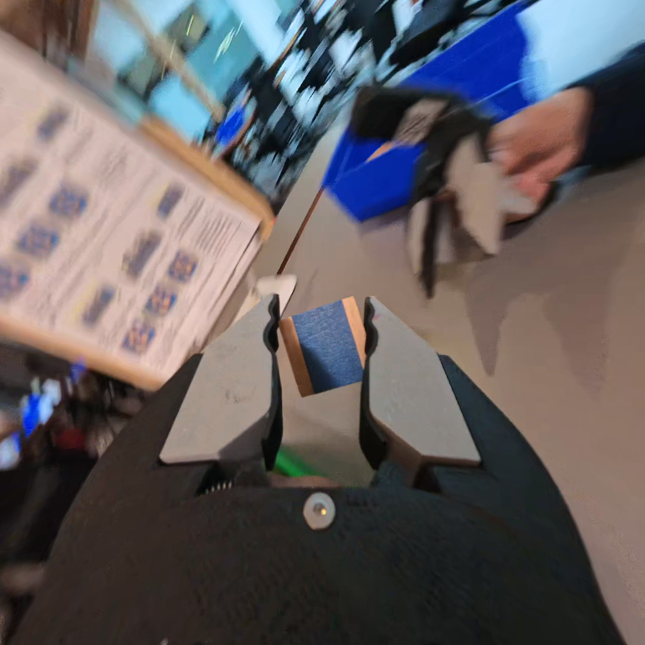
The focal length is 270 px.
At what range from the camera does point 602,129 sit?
237 mm

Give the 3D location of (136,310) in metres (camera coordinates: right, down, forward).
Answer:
(-0.259, -0.017, 0.376)

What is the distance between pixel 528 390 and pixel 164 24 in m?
7.542

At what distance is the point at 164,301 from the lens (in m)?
0.391

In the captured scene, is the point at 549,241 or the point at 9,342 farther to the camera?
the point at 9,342

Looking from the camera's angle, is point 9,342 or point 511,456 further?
point 9,342

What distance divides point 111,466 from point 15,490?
86.37 inches

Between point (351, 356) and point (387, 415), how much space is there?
52 mm

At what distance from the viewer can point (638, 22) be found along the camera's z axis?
1.158ft

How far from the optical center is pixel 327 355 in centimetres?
12.5

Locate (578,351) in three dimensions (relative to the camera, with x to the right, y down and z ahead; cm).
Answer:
(21.2, 2.4, 22.4)

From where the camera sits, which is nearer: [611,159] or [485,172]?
[485,172]

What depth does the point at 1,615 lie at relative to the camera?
1.728 metres

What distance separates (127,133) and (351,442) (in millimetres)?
508

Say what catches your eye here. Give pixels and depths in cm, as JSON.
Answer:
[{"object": "printed sheet", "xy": [104, 226], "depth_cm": 36.3}, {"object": "wooden cube", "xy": [324, 345], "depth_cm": 12.5}, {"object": "blue bin", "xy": [377, 181], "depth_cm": 42.6}]

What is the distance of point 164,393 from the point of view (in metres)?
0.078

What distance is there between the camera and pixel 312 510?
52mm

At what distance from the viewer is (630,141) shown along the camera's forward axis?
242mm
